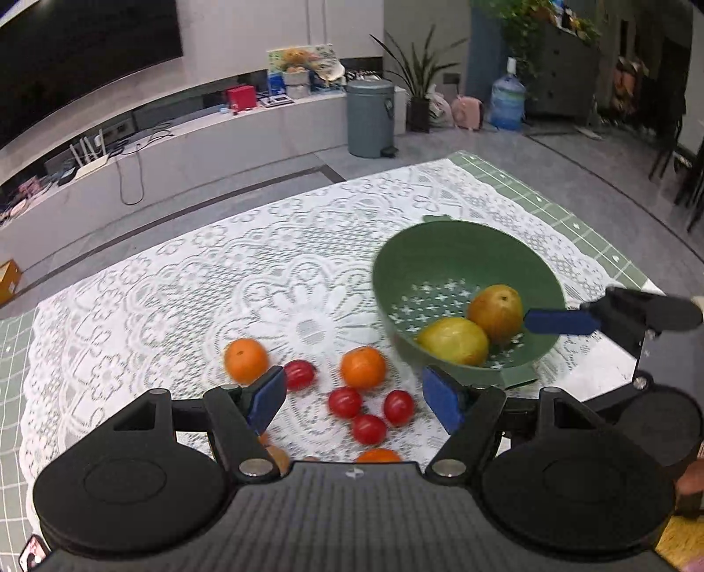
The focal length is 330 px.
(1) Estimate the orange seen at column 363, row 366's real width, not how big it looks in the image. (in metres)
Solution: about 0.043 m
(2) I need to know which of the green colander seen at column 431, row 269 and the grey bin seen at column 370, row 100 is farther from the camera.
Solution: the grey bin
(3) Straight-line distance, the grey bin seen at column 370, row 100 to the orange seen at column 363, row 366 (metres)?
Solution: about 1.507 m
